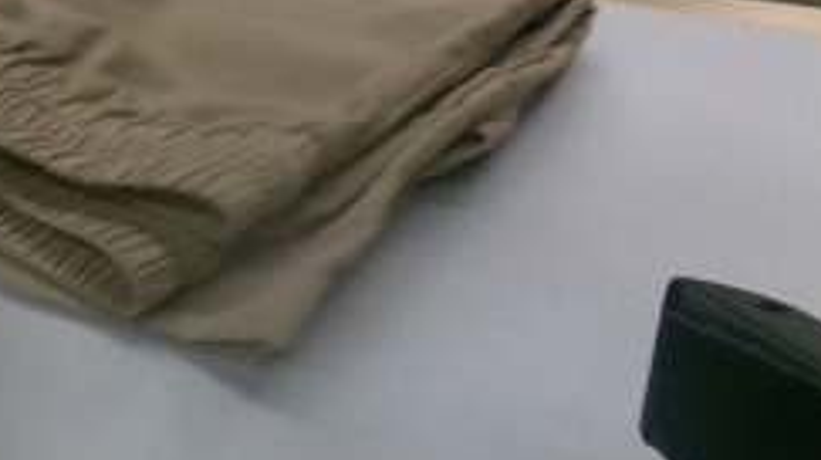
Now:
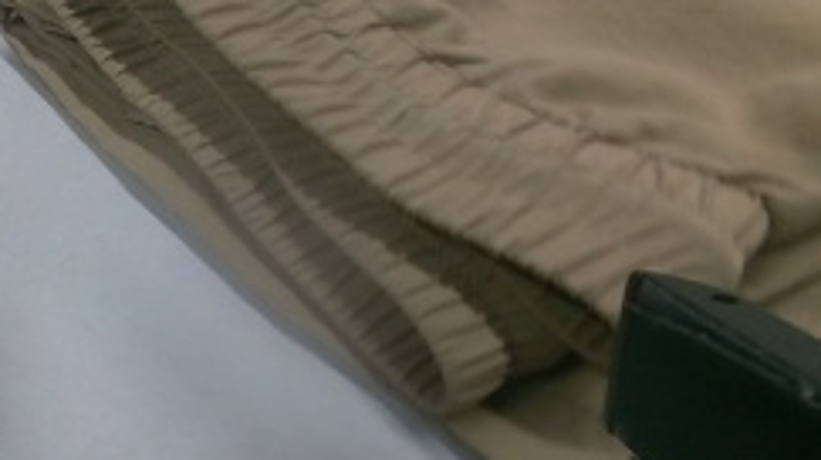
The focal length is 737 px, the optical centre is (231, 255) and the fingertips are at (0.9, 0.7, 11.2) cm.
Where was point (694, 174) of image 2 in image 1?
[272, 132]
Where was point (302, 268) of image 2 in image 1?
[33, 256]
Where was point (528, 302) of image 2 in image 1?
[181, 223]
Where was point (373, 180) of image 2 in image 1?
[59, 172]
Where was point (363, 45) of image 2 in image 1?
[60, 112]
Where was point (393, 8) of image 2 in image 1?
[80, 89]
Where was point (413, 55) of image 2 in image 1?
[97, 114]
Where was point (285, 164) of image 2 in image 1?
[11, 189]
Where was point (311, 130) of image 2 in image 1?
[15, 154]
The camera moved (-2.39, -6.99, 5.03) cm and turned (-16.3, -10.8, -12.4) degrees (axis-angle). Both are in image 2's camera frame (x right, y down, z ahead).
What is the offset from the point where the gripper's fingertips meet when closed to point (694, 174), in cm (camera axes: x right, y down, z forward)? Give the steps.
Same point in image 1: (272, 132)
Lens distortion: small
With the camera's turn undone = (272, 132) rotated by (16.3, 10.8, 12.4) degrees = (479, -78)
Disparity in y = -78 − 174 = -252 px
Pixels from centre = -78 − 255 = -333 px
Depth = (focal length × move down − pixels from centre × move ahead) ÷ disparity = (737 × (-6.99) − (-333) × 5.03) ÷ (-252) = (-5151.63 − (-1674.99)) ÷ (-252) = -3476.64 ÷ (-252) = 13.8 cm
Right of the camera = (x − centre x) × depth ÷ focal length = (694 − 231) × 13.8 ÷ 737 = 8.7 cm
Down from the camera = (y − centre y) × depth ÷ focal length = (174 − 255) × 13.8 ÷ 737 = -1.5 cm
Offset = (right, down, depth) − fingertips = (8.7, -1.5, 13.8) − (0.9, 0.7, 11.2) = (7.8, -2.2, 2.6) cm
Between the fingers? no
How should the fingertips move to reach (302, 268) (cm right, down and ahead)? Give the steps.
Same point in image 1: (33, 256)
Lens distortion: small
With the camera's turn undone = (33, 256) rotated by (16.3, 10.8, 12.4) degrees = (198, 16)
Disparity in y = 16 − 268 = -252 px
Pixels from centre = 16 − 255 = -239 px
Depth = (focal length × move down − pixels from centre × move ahead) ÷ disparity = (737 × (-6.99) − (-239) × 5.03) ÷ (-252) = (-5151.63 − (-1202.17)) ÷ (-252) = -3949.46 ÷ (-252) = 15.7 cm
Right of the camera = (x − centre x) × depth ÷ focal length = (302 − 231) × 15.7 ÷ 737 = 1.5 cm
Down from the camera = (y − centre y) × depth ÷ focal length = (268 − 255) × 15.7 ÷ 737 = 0.3 cm
Offset = (right, down, depth) − fingertips = (1.5, 0.3, 15.7) − (0.9, 0.7, 11.2) = (0.6, -0.4, 4.5) cm
Between the fingers? no
